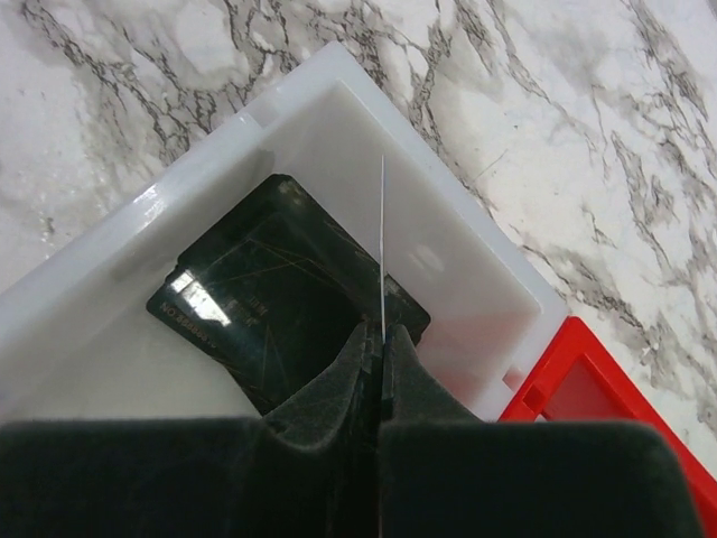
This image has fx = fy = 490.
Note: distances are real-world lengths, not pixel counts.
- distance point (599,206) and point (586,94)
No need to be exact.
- About 0.07m.
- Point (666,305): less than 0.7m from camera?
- Yes.
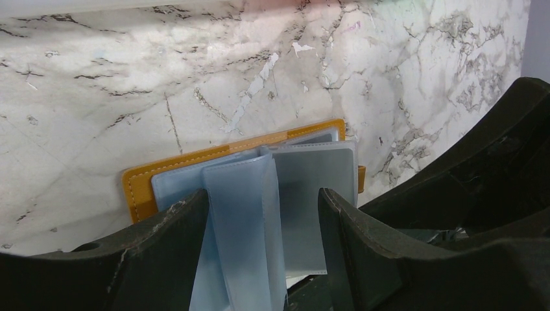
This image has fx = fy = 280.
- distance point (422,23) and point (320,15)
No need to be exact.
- About 0.15m.
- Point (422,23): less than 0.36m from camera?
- Yes.
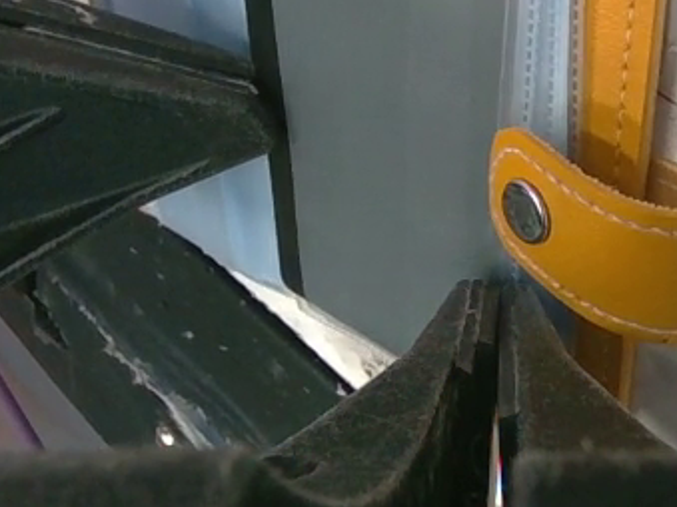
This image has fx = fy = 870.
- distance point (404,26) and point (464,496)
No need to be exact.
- About 0.08m.
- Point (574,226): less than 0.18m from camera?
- Yes.
